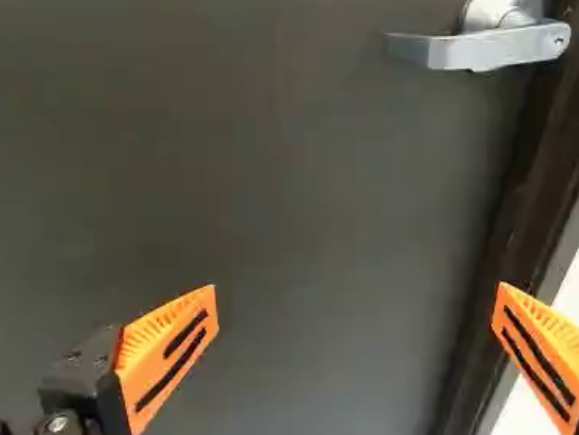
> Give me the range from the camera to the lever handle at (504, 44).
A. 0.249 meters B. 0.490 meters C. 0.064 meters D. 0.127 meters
A
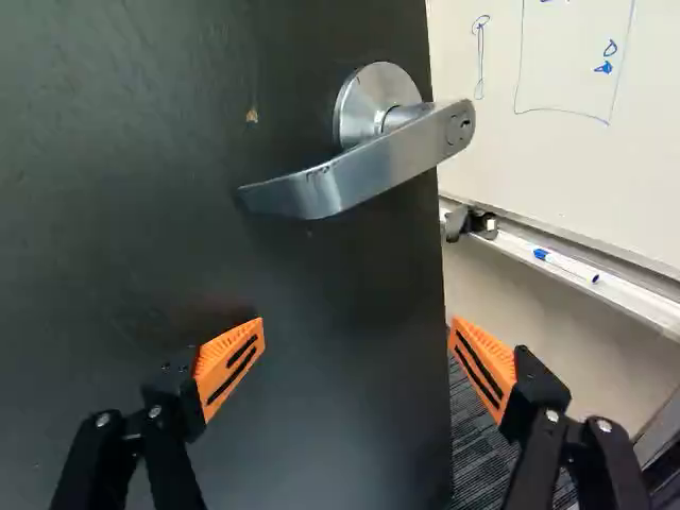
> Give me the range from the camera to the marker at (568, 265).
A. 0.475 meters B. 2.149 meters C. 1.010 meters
A
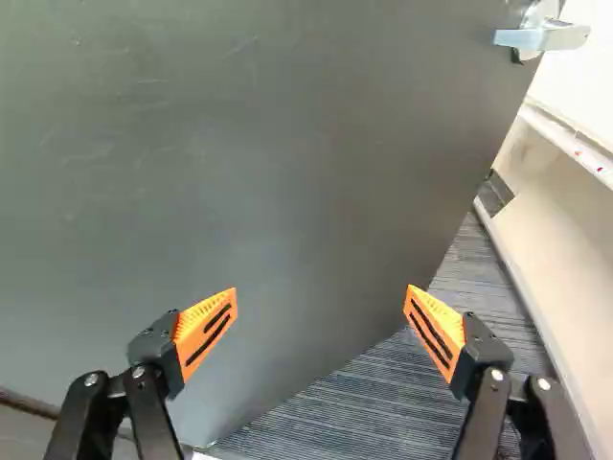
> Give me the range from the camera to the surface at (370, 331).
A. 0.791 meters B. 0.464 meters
A
